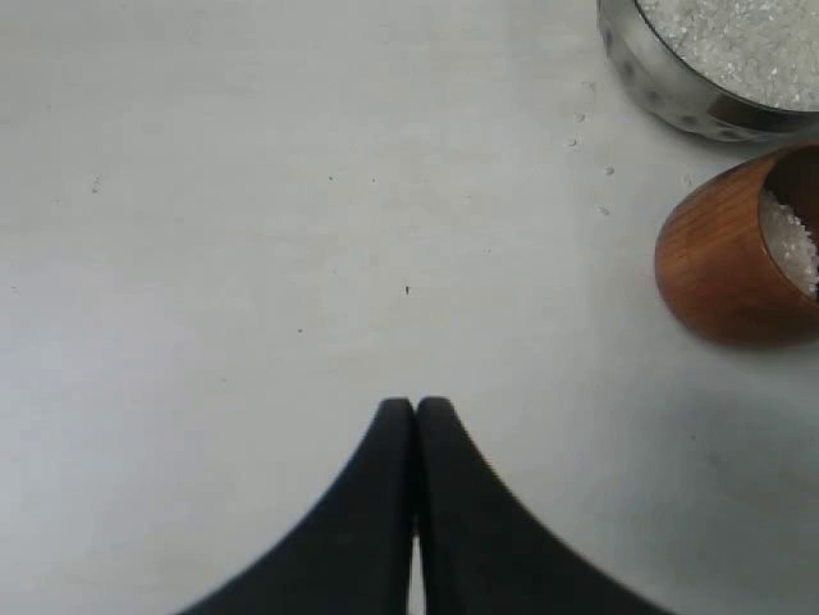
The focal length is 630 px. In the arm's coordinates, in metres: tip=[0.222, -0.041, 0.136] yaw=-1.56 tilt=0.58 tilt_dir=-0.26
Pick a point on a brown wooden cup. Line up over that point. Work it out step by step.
Brown wooden cup: pixel (721, 281)
Where the gripper would land: (350, 425)
Gap right in the picture ≈ 0.130 m
Gap up in the picture ≈ 0.054 m
Picture right, in the arm's axes = (cos(yaw), sin(yaw)) = (cos(-1.56), sin(-1.56)) = (0.011, -1.000)
Picture up, in the arm's axes = (-sin(yaw), cos(yaw)) = (1.000, 0.011)
Move = gap right * picture right + gap up * picture up = 0.130 * (0.011, -1.000) + 0.054 * (1.000, 0.011) = (0.055, -0.129) m
Target = tip + move = (0.222, -0.041) + (0.055, -0.129) = (0.277, -0.170) m
Distance to move = sqrt(0.055^2 + (-0.129)^2) = 0.140 m
Lined up already (within 0.02 m)? 0.140 >= 0.02, so no
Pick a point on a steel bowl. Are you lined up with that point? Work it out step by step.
Steel bowl: pixel (658, 77)
Where the gripper would land: (350, 425)
Gap right in the picture ≈ 0.119 m
Gap up in the picture ≈ 0.140 m
Picture right, in the arm's axes = (cos(yaw), sin(yaw)) = (cos(-1.56), sin(-1.56)) = (0.011, -1.000)
Picture up, in the arm's axes = (-sin(yaw), cos(yaw)) = (1.000, 0.011)
Move = gap right * picture right + gap up * picture up = 0.119 * (0.011, -1.000) + 0.140 * (1.000, 0.011) = (0.141, -0.117) m
Target = tip + move = (0.222, -0.041) + (0.141, -0.117) = (0.363, -0.158) m
Distance to move = sqrt(0.141^2 + (-0.117)^2) = 0.183 m
Lined up (within 0.02 m)? 0.183 >= 0.02, so no
